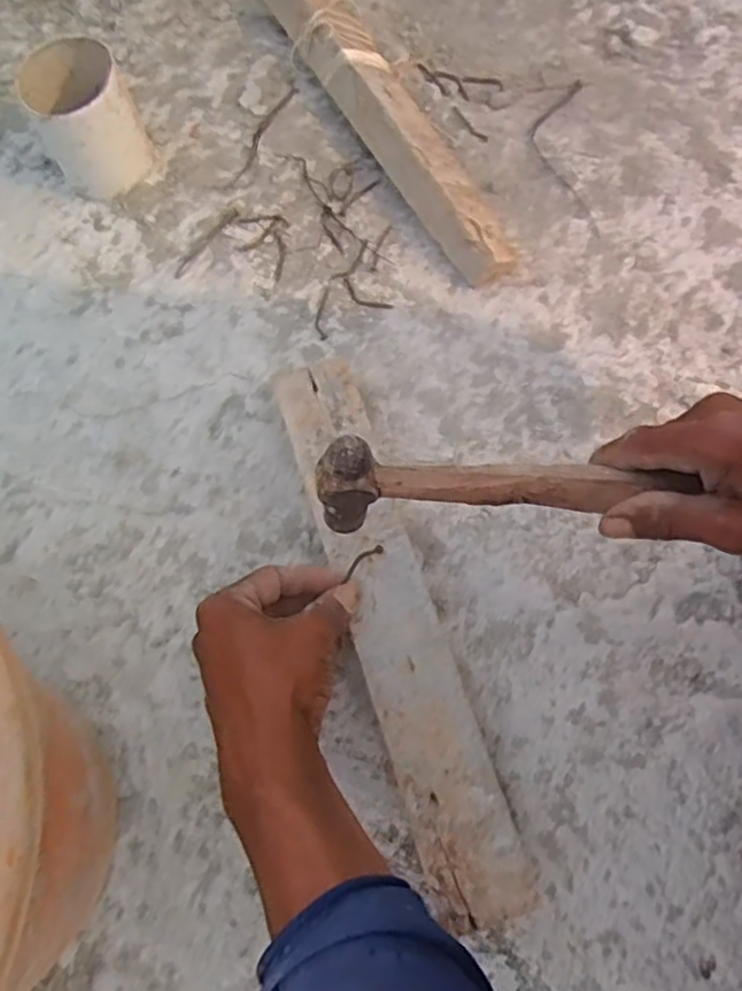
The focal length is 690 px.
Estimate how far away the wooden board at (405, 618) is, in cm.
43.7
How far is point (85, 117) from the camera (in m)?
0.486
